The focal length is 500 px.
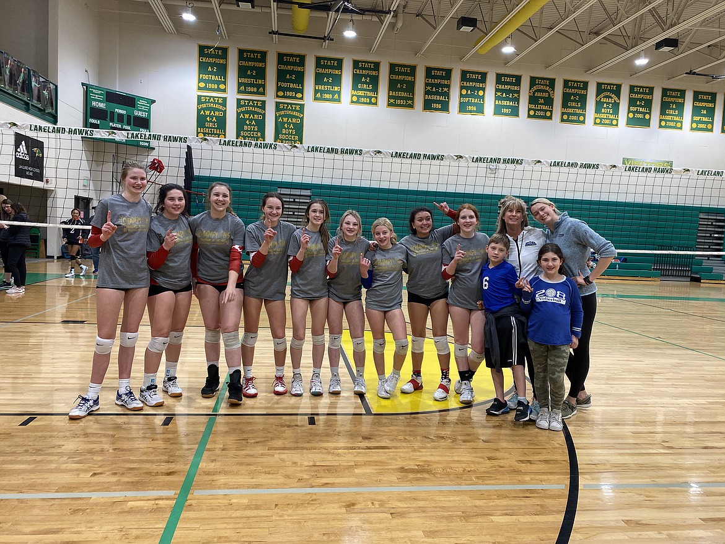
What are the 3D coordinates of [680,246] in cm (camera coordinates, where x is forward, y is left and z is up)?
(1647, -1050, 84)

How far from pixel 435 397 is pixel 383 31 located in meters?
12.7

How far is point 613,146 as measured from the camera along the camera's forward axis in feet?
53.5

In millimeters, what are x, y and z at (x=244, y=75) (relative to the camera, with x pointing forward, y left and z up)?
(14836, 3510, 5841)

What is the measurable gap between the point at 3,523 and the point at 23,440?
0.95m

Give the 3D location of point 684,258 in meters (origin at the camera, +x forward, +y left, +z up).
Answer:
(16.58, -10.70, 0.43)

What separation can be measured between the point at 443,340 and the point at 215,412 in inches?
69.9

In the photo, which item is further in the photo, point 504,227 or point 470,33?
point 470,33

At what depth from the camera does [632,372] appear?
5062mm

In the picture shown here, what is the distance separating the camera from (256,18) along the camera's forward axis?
14742 millimetres

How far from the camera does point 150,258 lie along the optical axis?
3354 mm

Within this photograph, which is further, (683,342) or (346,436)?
(683,342)

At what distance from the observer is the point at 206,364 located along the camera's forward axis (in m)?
4.72

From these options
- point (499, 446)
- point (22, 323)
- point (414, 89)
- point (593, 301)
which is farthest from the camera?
point (414, 89)

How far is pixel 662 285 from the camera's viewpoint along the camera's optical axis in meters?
15.1

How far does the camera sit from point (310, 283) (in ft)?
12.3

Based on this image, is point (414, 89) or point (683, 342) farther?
point (414, 89)

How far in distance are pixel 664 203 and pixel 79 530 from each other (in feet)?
60.8

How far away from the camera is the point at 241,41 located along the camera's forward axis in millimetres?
14742

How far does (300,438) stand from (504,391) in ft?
5.69

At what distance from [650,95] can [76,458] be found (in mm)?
18814

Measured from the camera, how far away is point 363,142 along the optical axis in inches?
608

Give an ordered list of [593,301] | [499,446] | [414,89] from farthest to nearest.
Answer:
1. [414,89]
2. [593,301]
3. [499,446]
